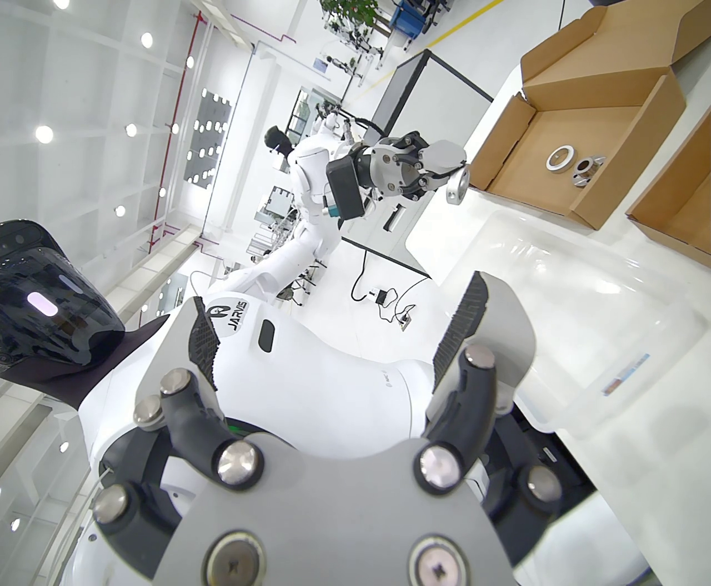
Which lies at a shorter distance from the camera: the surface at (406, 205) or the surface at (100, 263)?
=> surface at (406, 205)
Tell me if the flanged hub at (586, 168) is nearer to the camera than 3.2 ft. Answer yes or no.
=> yes
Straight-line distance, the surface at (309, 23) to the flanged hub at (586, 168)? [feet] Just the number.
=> 21
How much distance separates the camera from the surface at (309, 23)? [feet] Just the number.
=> 15
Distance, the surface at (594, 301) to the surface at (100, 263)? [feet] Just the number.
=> 23
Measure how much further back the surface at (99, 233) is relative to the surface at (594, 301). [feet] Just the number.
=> 15
